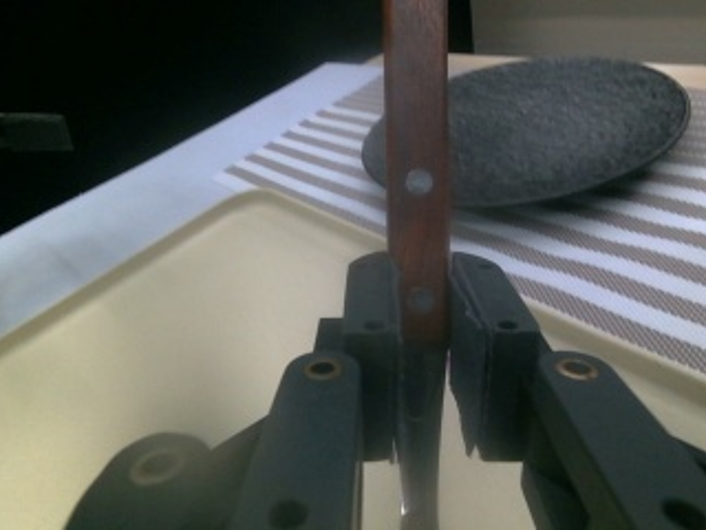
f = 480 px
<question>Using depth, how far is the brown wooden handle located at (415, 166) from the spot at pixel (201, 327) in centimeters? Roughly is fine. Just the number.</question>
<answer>22</answer>
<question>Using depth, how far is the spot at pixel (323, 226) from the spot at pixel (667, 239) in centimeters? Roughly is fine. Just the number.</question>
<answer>19</answer>
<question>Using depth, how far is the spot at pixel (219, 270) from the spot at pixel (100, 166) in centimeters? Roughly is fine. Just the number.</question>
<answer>54</answer>
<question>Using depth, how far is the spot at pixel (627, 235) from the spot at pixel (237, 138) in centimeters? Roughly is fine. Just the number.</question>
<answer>39</answer>
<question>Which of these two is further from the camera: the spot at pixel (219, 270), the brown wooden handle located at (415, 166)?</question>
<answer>spot at pixel (219, 270)</answer>
